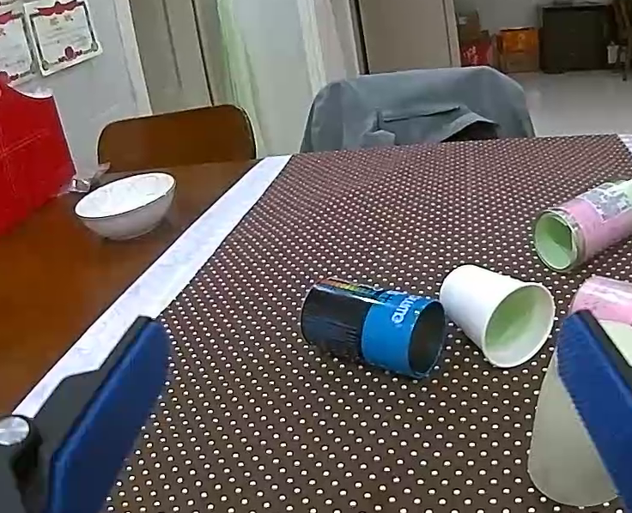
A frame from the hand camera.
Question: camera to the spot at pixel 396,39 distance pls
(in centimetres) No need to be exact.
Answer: Roughly 377 cm.

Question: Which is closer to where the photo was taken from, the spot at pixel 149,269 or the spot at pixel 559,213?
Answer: The spot at pixel 559,213 is nearer the lens.

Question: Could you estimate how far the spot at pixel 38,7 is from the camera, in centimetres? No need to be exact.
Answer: It's roughly 117 cm from the lens.

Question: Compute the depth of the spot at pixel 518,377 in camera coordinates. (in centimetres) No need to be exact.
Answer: The camera is 40 cm from the spot at pixel 518,377.

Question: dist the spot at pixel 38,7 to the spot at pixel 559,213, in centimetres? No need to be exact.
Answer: I get 136 cm.

